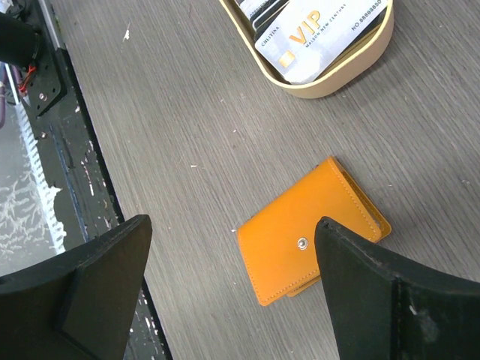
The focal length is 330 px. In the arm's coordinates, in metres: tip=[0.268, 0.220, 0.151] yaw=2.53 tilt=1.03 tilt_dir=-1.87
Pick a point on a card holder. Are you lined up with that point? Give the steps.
Card holder: at (277, 247)
Spot straight below the gripper: (298, 218)
Error right in the image ≈ -0.017 m
Error up in the image ≈ -0.023 m
Image right, in the arm's axes = (cos(yaw), sin(yaw)) = (cos(2.53), sin(2.53)) = (-0.819, 0.574)
Image up, in the arm's axes = (-sin(yaw), cos(yaw)) = (-0.574, -0.819)
Move = error right × image right + error up × image up = -0.017 × (-0.819, 0.574) + (-0.023) × (-0.574, -0.819) = (0.027, 0.009) m
Goal = tip + move = (0.268, 0.220) + (0.027, 0.009) = (0.295, 0.229) m
Length of the move = √(0.027² + 0.009²) = 0.028 m
Lined up (within 0.02 m)? 0.028 ≥ 0.02, so no
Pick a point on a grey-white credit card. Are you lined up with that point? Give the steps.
Grey-white credit card: at (314, 29)
Spot straight below the gripper: (298, 218)
Error right in the image ≈ 0.019 m
Error up in the image ≈ 0.138 m
Image right, in the arm's axes = (cos(yaw), sin(yaw)) = (cos(2.53), sin(2.53)) = (-0.819, 0.574)
Image up, in the arm's axes = (-sin(yaw), cos(yaw)) = (-0.574, -0.819)
Move = error right × image right + error up × image up = 0.019 × (-0.819, 0.574) + 0.138 × (-0.574, -0.819) = (-0.095, -0.102) m
Goal = tip + move = (0.268, 0.220) + (-0.095, -0.102) = (0.173, 0.118) m
Length of the move = √((-0.095)² + (-0.102)²) = 0.139 m
Lined up (within 0.02 m)? 0.139 ≥ 0.02, so no
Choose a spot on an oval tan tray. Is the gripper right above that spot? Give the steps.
Oval tan tray: at (356, 60)
Spot straight below the gripper: (298, 218)
Error right in the image ≈ 0.047 m
Error up in the image ≈ 0.107 m
Image right, in the arm's axes = (cos(yaw), sin(yaw)) = (cos(2.53), sin(2.53)) = (-0.819, 0.574)
Image up, in the arm's axes = (-sin(yaw), cos(yaw)) = (-0.574, -0.819)
Move = error right × image right + error up × image up = 0.047 × (-0.819, 0.574) + 0.107 × (-0.574, -0.819) = (-0.100, -0.061) m
Goal = tip + move = (0.268, 0.220) + (-0.100, -0.061) = (0.168, 0.159) m
Length of the move = √((-0.100)² + (-0.061)²) = 0.117 m
Lined up (within 0.02 m)? 0.117 ≥ 0.02, so no
